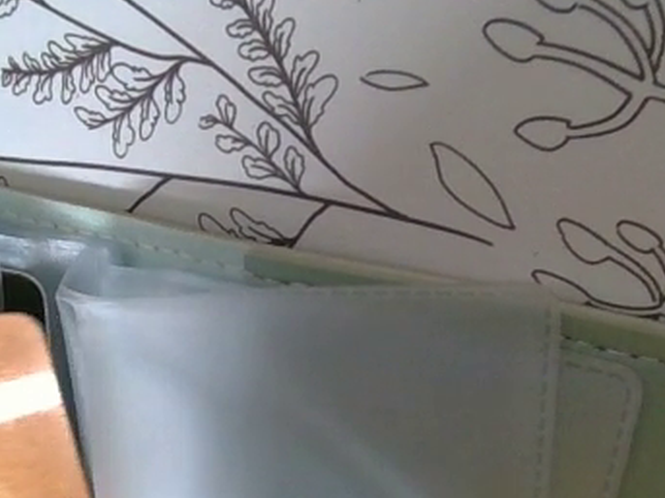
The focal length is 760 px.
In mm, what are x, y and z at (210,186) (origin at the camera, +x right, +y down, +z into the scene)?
(-14, -7, 89)

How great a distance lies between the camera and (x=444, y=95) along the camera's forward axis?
7.7 cm

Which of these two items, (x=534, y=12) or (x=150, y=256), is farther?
(x=150, y=256)

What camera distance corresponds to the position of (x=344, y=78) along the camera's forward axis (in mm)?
80

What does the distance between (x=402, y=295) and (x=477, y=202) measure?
1.3cm

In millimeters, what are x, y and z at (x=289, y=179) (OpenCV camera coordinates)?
(-5, -8, 85)

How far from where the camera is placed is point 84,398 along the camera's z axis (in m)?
0.097

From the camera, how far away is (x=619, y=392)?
7.8cm

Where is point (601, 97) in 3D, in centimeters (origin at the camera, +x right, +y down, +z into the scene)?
(2.5, -1.4, 7.1)

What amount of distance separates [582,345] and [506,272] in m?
0.011

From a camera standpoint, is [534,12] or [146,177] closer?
[534,12]

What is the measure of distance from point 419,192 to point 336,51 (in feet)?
0.055

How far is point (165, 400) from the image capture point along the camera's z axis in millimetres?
93

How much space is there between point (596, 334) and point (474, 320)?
12mm

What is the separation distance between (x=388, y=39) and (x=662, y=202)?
31 mm

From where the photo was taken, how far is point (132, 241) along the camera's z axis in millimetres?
95

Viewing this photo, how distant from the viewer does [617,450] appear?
80mm

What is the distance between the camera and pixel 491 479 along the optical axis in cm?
8.5

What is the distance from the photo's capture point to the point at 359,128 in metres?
0.081

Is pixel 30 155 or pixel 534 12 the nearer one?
pixel 534 12

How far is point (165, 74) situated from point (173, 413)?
0.041 meters
